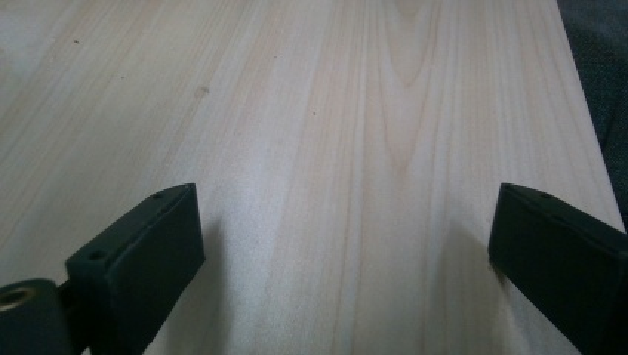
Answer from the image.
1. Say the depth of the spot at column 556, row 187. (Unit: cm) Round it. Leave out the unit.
11
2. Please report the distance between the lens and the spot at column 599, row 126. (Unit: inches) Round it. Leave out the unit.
8
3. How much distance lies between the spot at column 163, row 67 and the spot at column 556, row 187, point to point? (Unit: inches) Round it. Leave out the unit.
6
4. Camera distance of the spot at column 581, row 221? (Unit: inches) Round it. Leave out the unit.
3
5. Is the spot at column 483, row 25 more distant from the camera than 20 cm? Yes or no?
no
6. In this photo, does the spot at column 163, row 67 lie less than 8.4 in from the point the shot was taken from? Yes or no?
yes
